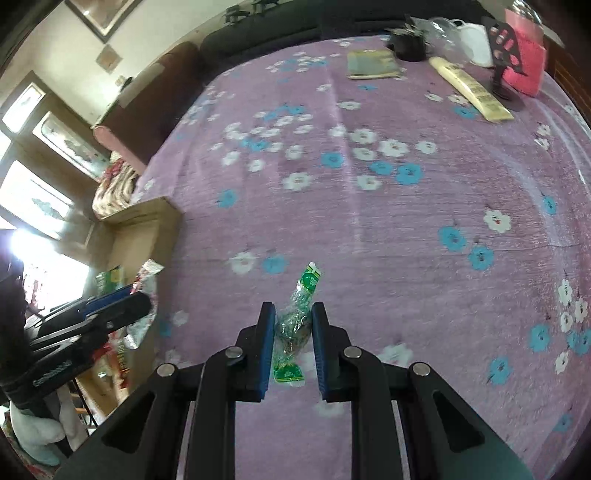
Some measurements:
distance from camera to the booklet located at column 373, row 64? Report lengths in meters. 0.248 meters.
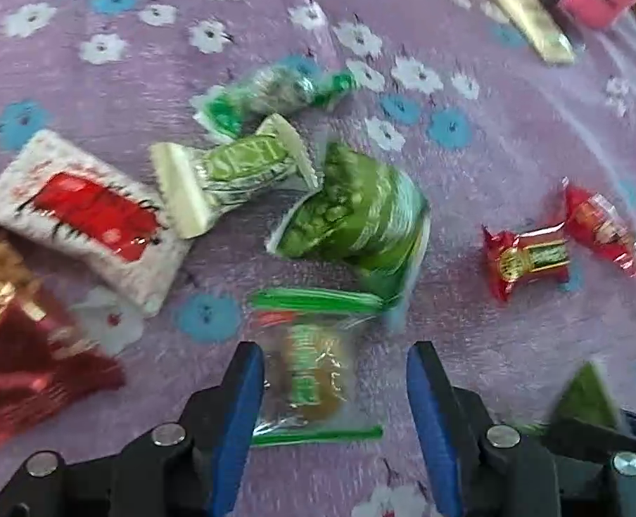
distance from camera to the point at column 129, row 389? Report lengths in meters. 0.116 meters.
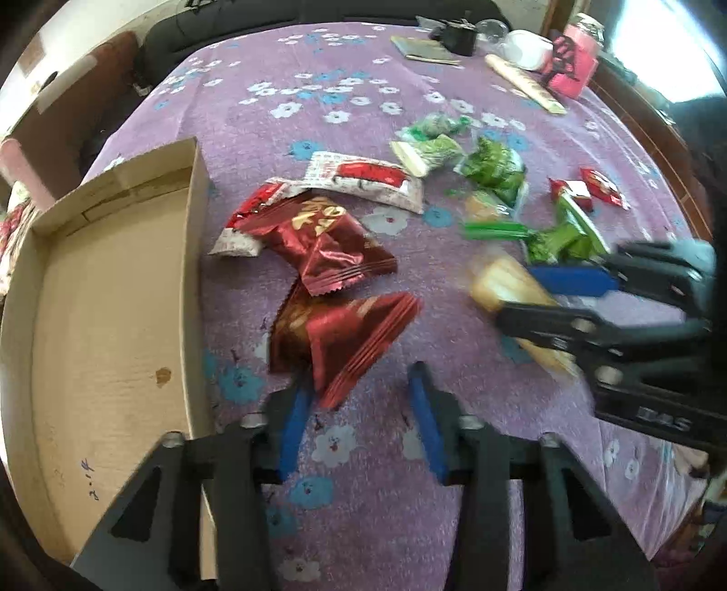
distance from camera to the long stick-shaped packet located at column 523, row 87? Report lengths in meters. 0.250 meters.
